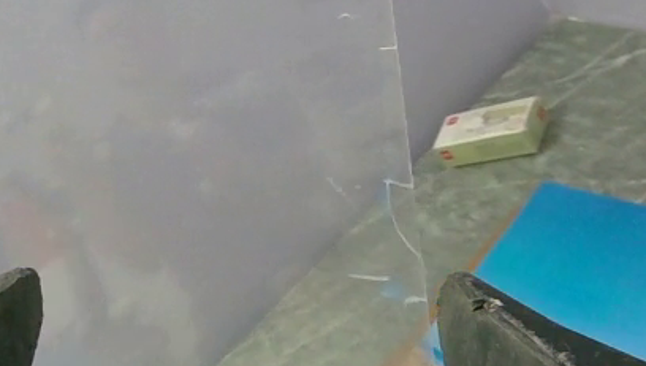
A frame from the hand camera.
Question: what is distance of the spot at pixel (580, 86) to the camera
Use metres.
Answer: around 0.759 metres

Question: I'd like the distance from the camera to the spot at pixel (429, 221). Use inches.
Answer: around 30.0 inches

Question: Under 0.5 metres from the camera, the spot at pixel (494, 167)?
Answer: nope

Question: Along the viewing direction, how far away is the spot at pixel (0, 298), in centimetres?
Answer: around 12.2 centimetres

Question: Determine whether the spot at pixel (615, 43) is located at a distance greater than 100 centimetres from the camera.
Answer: nope

